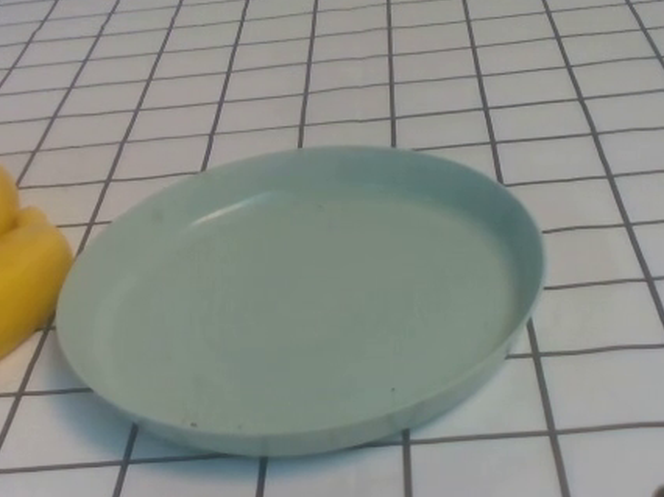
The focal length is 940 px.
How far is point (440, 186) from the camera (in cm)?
42.6
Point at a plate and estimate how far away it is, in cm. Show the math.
Location: (304, 301)
Edge pixels: (59, 339), (543, 265)
Size in pixels = √((543 - 59)² + (339 - 265)²) = 490 px
Real size ≈ 18.8 cm
Distance from the camera = focal length · real size / size in pixels = 940 · 18.8 / 490 = 36.1 cm
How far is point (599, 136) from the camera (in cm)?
47.2
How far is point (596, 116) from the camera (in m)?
0.489
